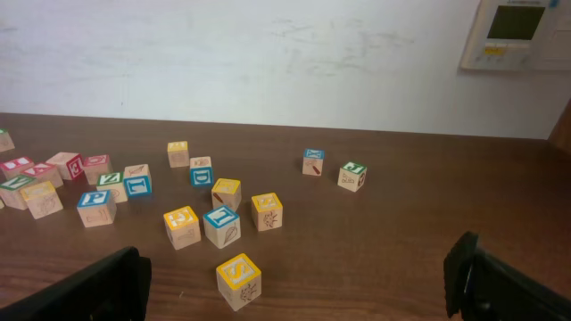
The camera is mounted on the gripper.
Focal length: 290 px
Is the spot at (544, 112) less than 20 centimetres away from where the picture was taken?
no
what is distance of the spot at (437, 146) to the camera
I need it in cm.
The distance from the camera to the spot at (437, 146) comes out to 58 centimetres.
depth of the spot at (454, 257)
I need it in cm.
The image puts the spot at (454, 257) at a depth of 8 centimetres.
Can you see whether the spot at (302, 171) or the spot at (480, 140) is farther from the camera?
Of the two, the spot at (302, 171) and the spot at (480, 140), the farther is the spot at (480, 140).
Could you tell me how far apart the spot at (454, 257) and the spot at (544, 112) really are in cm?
From the spot at (454, 257) to the spot at (544, 112) it is 73 centimetres.
